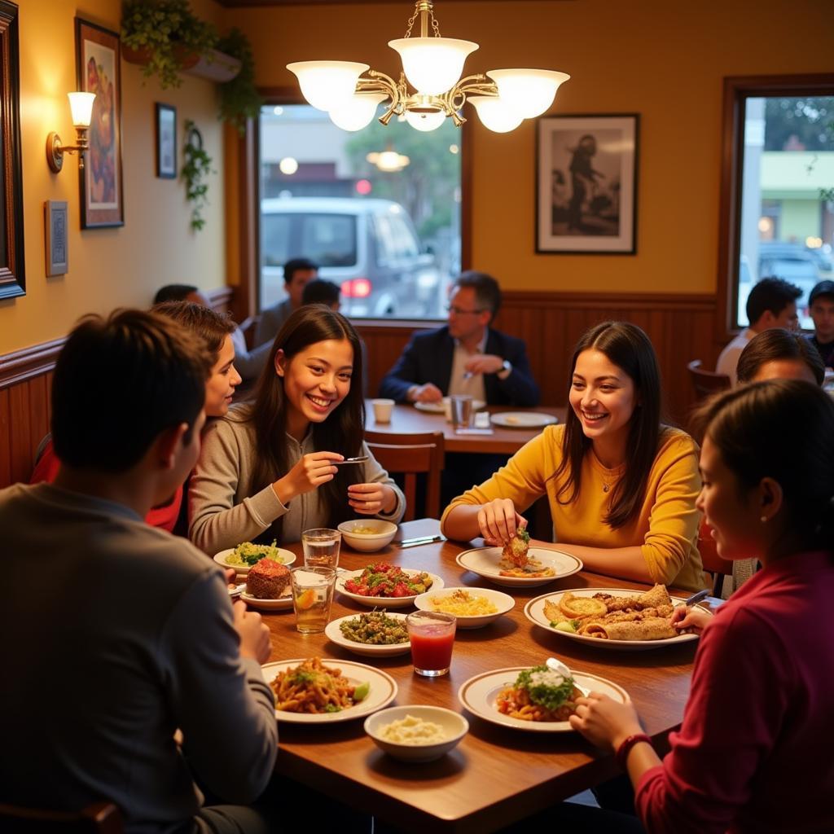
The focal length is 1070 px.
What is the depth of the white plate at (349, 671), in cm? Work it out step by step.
Edge pixels: (271, 689), (398, 687)
Actual size ≈ 21.1 cm
Size in pixels = √((398 − 271)² + (689 − 687)²) = 127 px
Distance = focal length × actual size / size in pixels = 1070 × 21.1 / 127 = 177.8 cm
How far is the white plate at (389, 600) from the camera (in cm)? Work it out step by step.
Edge pixels: (335, 586), (442, 586)
Actual size ≈ 21.7 cm
Size in pixels = 442 − 335 = 107 px
Distance = focal length × actual size / size in pixels = 1070 × 21.7 / 107 = 217.0 cm
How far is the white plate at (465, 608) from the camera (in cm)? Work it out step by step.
Edge pixels: (414, 604), (515, 604)
Actual size ≈ 20.4 cm
Size in pixels = 515 − 414 = 101 px
Distance = focal length × actual size / size in pixels = 1070 × 20.4 / 101 = 216.1 cm
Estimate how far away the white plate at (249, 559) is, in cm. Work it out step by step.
Edge pixels: (218, 563), (289, 550)
Actual size ≈ 16.3 cm
Size in pixels = √((289 − 218)² + (563 − 550)²) = 72 px
Distance = focal length × actual size / size in pixels = 1070 × 16.3 / 72 = 242.2 cm
